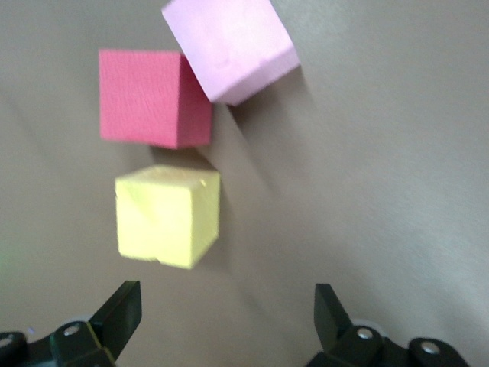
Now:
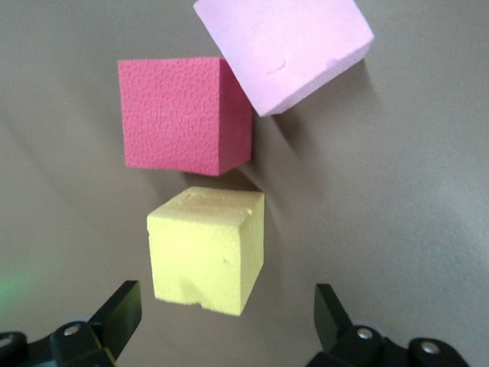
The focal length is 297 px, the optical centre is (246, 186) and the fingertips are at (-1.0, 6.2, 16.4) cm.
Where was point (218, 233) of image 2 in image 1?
[174, 195]
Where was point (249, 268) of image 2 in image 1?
[201, 231]
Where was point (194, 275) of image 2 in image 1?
[153, 233]
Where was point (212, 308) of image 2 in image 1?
[168, 262]
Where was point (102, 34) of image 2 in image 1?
[88, 29]
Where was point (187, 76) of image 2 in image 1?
[154, 65]
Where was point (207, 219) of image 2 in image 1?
[165, 183]
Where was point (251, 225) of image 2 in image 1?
[205, 195]
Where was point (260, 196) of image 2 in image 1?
[215, 174]
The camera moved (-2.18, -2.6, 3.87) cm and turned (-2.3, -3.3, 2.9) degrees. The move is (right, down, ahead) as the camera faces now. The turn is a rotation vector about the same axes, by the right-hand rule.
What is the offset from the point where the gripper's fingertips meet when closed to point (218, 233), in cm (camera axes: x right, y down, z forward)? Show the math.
Same point in image 1: (174, 195)
Lens distortion: small
With the camera's turn undone = (174, 195) rotated by (2.3, 3.3, -2.9) degrees = (192, 186)
Disparity in y = 186 - 233 = -47 px
Pixels from centre = 186 - 186 = 0 px
Depth = (focal length · move down - pixels from centre · move ahead) / disparity = (297 · (-2.6) - 0 · 3.87) / (-47) = (-772.2 - 0) / (-47) = -772.2 / (-47) = 16.4 cm
Right of the camera = (x - centre x) · depth / focal length = (218 - 246) · 16.4 / 297 = -1.5 cm
Down from the camera = (y - centre y) · depth / focal length = (233 - 186) · 16.4 / 297 = 2.6 cm
Offset = (right, down, depth) - fingertips = (-1.5, 2.6, 16.4) - (-1.0, 6.2, 16.4) = (-0.5, -3.6, 0.0) cm
Between the fingers? no
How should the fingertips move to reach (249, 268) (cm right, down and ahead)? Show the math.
Same point in image 1: (201, 231)
Lens distortion: small
With the camera's turn undone = (201, 231) rotated by (2.3, 3.3, -2.9) degrees = (221, 220)
Disparity in y = 220 - 268 = -48 px
Pixels from centre = 220 - 186 = 34 px
Depth = (focal length · move down - pixels from centre · move ahead) / disparity = (297 · (-2.6) - 34 · 3.87) / (-48) = (-772.2 - 131.58) / (-48) = -903.78 / (-48) = 18.8 cm
Right of the camera = (x - centre x) · depth / focal length = (249 - 246) · 18.8 / 297 = 0.2 cm
Down from the camera = (y - centre y) · depth / focal length = (268 - 186) · 18.8 / 297 = 5.2 cm
Offset = (right, down, depth) - fingertips = (0.2, 5.2, 18.8) - (-1.0, 6.2, 16.4) = (1.2, -1.0, 2.4) cm
Between the fingers? no
